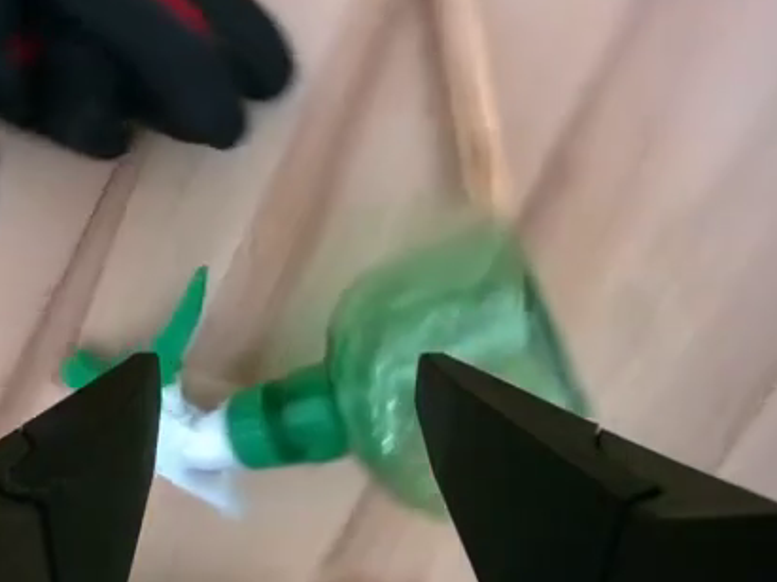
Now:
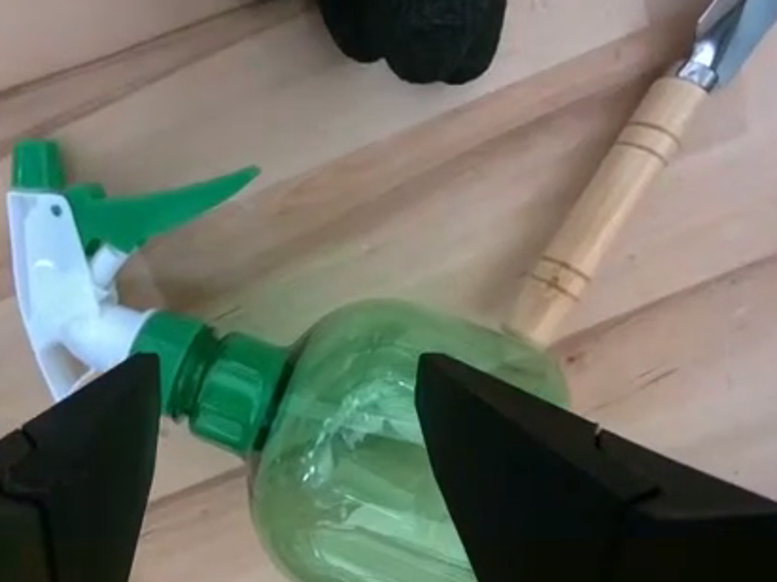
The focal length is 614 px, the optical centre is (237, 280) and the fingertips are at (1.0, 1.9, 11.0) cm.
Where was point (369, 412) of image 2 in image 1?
[395, 371]
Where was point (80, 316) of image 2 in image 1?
[184, 443]
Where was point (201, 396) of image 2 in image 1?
[294, 437]
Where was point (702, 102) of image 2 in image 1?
out of view
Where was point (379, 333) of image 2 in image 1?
[372, 300]
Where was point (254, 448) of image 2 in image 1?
[351, 447]
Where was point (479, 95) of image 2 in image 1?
[313, 83]
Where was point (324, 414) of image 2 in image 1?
[366, 392]
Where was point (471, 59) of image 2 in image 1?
[264, 65]
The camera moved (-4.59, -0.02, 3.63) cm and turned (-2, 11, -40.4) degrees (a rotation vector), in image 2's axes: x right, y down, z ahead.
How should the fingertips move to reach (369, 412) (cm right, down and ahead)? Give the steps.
Match in image 1: (395, 371)
Lens distortion: small
Corrected for the turn = (395, 371) rotated by (2, -11, 40.4) degrees = (196, 389)
Disparity in x = 196 - 369 = -173 px
Pixels from centre = 196 - 237 = -41 px
Depth = (focal length · move right - pixels from centre · move ahead) / disparity = (614 · (-4.59) - (-41) · 3.63) / (-173) = (-2818.26 - (-148.83)) / (-173) = -2669.43 / (-173) = 15.4 cm
Right of the camera = (x - centre x) · depth / focal length = (369 - 237) · 15.4 / 614 = 3.3 cm
Down from the camera = (y - centre y) · depth / focal length = (412 - 280) · 15.4 / 614 = 3.3 cm
From the fingertips = (right, down, depth) - fingertips = (3.3, 3.3, 15.4) - (1.0, 1.9, 11.0) = (2.3, 1.4, 4.4) cm
Would the fingertips close on that exact spot? no
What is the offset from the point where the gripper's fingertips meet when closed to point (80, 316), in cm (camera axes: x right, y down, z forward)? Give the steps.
Match in image 1: (184, 443)
Lens distortion: small
Corrected for the turn = (184, 443) rotated by (2, -11, 40.4) degrees = (-19, 312)
Disparity in x = -19 - 80 = -99 px
Pixels from centre = -19 - 237 = -256 px
Depth = (focal length · move right - pixels from centre · move ahead) / disparity = (614 · (-4.59) - (-256) · 3.63) / (-99) = (-2818.26 - (-929.28)) / (-99) = -1888.98 / (-99) = 19.1 cm
Right of the camera = (x - centre x) · depth / focal length = (80 - 237) · 19.1 / 614 = -4.9 cm
Down from the camera = (y - centre y) · depth / focal length = (316 - 280) · 19.1 / 614 = 1.1 cm
From the fingertips = (right, down, depth) - fingertips = (-4.9, 1.1, 19.1) - (1.0, 1.9, 11.0) = (-5.9, -0.8, 8.1) cm
Would the fingertips close on that exact spot? no
